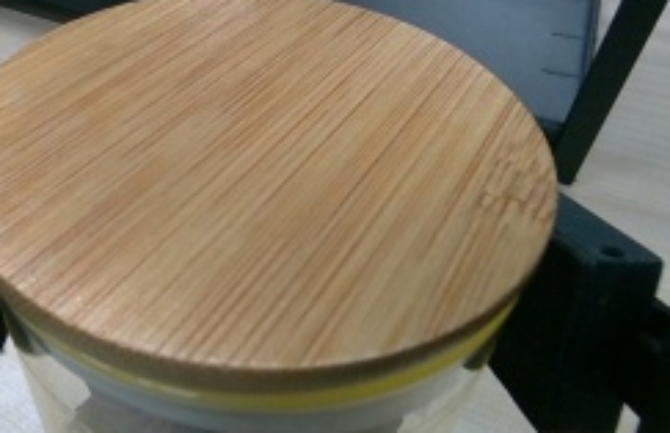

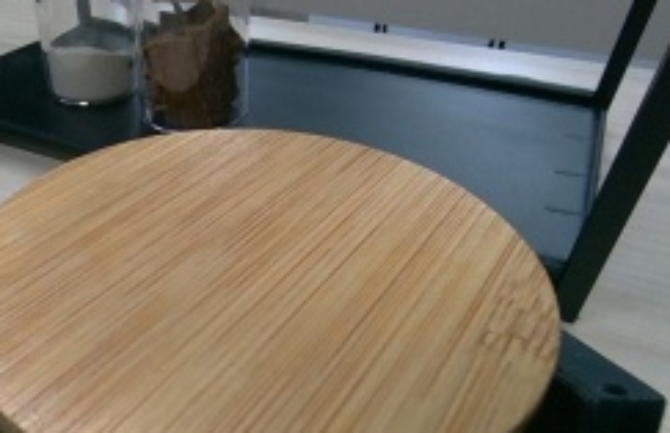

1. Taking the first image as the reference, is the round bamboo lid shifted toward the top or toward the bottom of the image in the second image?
Toward the bottom
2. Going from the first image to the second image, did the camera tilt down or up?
Up
